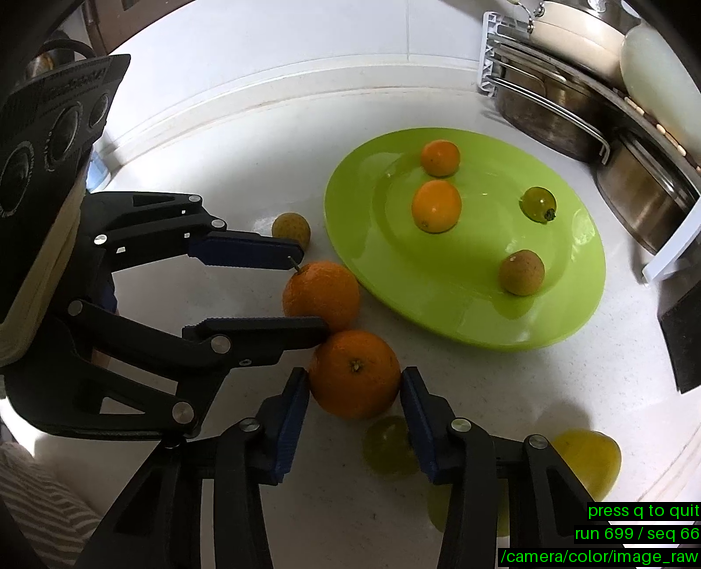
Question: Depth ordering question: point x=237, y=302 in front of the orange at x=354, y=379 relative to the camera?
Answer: no

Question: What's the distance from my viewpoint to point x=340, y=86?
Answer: 33.1 cm

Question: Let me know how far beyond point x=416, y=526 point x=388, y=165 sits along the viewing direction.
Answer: 10.6 cm

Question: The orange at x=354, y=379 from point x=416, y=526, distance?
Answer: 8.7 cm

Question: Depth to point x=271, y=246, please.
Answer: 12.8 cm

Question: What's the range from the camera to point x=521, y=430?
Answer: 11.4 cm

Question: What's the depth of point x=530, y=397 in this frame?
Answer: 12.2 cm

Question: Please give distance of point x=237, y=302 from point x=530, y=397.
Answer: 18.9 cm

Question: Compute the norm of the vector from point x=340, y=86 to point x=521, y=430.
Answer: 48.2 cm

